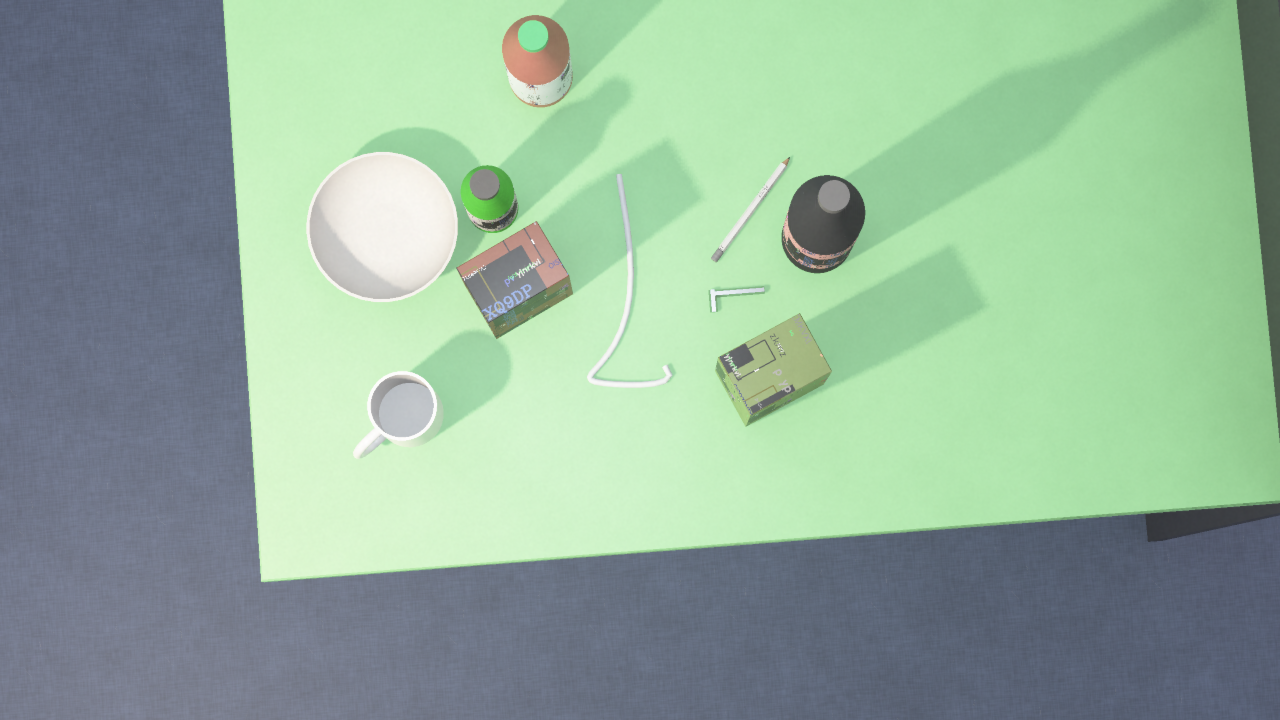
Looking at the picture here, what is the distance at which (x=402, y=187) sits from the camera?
3.227 metres

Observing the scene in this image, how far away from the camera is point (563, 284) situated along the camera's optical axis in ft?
10.189

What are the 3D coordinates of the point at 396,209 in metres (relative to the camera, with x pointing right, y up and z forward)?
(-0.258, 0.159, 3.232)

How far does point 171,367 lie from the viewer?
412.0cm

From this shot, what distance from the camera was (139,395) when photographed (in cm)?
411.7

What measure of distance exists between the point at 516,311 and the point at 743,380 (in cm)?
24.2

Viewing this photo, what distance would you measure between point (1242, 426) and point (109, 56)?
5.661ft

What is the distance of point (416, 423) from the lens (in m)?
3.210

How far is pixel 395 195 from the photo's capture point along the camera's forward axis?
10.604ft

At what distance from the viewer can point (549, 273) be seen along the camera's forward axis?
3.067 metres

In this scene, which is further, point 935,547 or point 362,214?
point 935,547

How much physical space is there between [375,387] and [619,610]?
41.32 inches

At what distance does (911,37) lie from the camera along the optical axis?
3252mm

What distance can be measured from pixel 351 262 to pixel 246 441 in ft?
3.088

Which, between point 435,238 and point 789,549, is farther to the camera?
point 789,549

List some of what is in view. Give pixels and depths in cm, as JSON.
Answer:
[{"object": "pencil", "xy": [750, 210], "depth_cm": 322.7}]

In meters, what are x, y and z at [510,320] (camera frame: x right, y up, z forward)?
(-0.133, 0.041, 3.140)

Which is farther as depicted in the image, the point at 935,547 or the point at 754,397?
the point at 935,547
